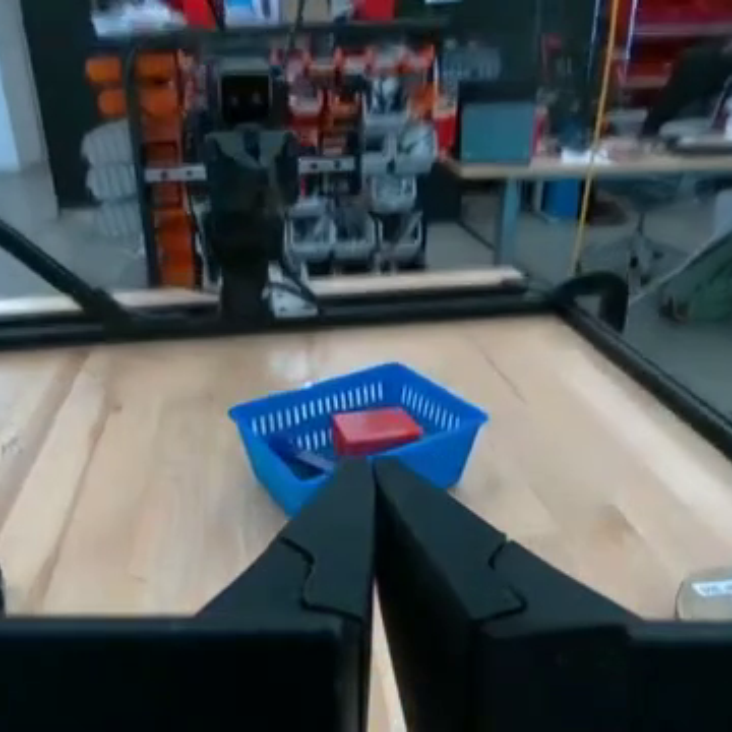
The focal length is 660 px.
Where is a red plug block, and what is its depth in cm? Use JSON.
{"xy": [371, 430], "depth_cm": 46.3}
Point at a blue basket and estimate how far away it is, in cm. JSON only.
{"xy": [289, 415], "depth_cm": 49.1}
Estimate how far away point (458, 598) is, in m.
0.06
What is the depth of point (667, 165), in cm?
206.7
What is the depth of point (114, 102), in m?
2.37
